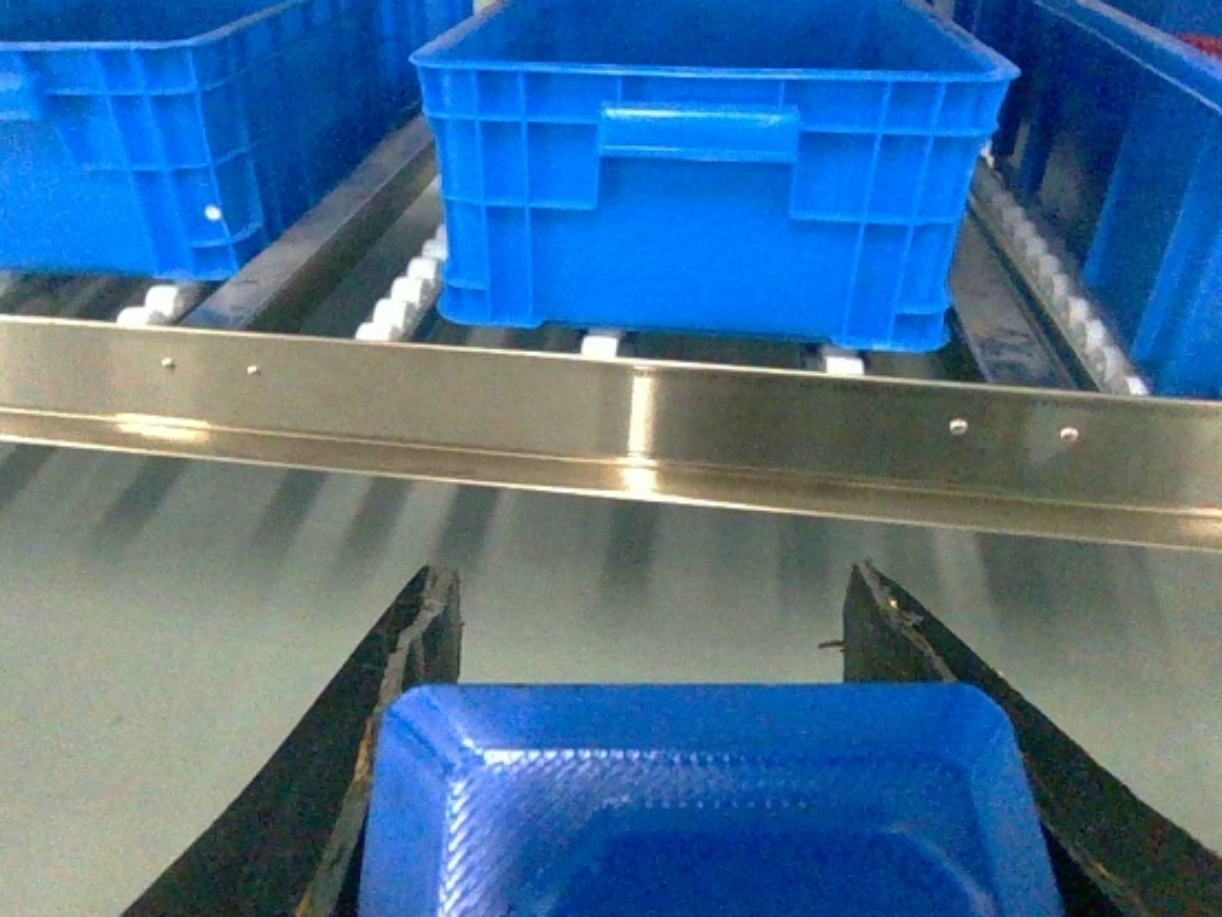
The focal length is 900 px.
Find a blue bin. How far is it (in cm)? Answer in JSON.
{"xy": [679, 153], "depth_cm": 46.9}
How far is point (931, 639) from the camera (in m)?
0.075
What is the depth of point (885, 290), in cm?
51.4
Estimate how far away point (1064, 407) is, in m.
0.477
